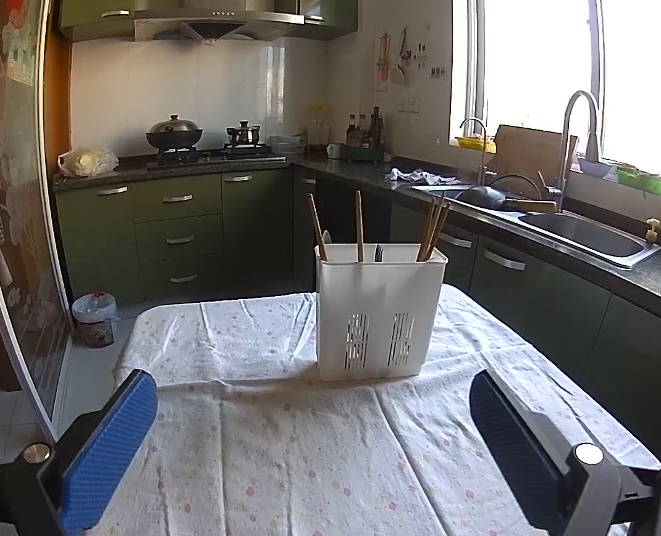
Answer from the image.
Where in the image do you see a flowered cloth, and how far from the camera (in centimetres)?
Answer: (304,512), 27.6 cm
how far away is the white slotted utensil holder from the camera in this shot
Answer: 42.1 cm.
please estimate depth for point (252,435)
Answer: 35.9 cm.
Does this frame include the bin? Answer yes or no.
Answer: Yes.
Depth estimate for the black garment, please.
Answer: Black garment not found.
